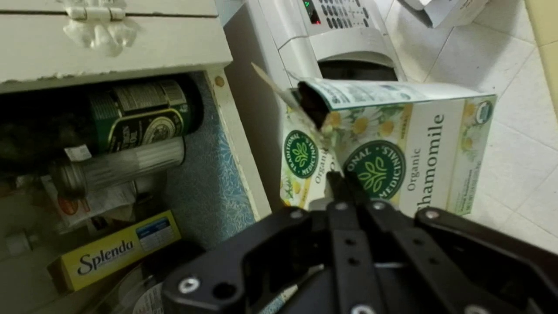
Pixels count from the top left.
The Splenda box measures 4.8 cm across.
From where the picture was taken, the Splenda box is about 43.3 cm away.
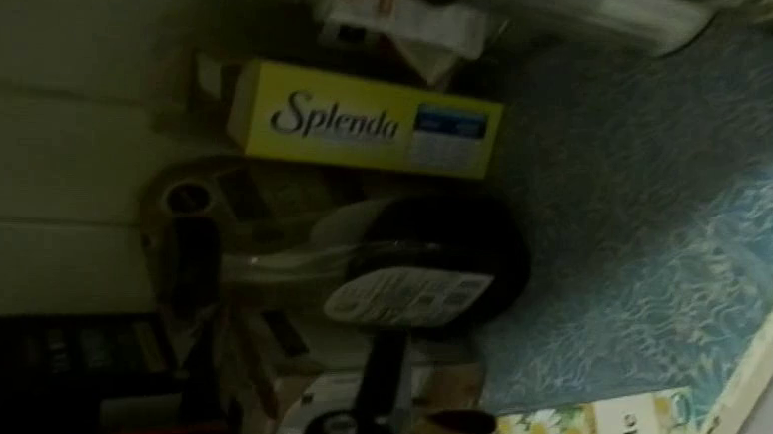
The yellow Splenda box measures 4.6 cm across.
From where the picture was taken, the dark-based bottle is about 37.1 cm away.
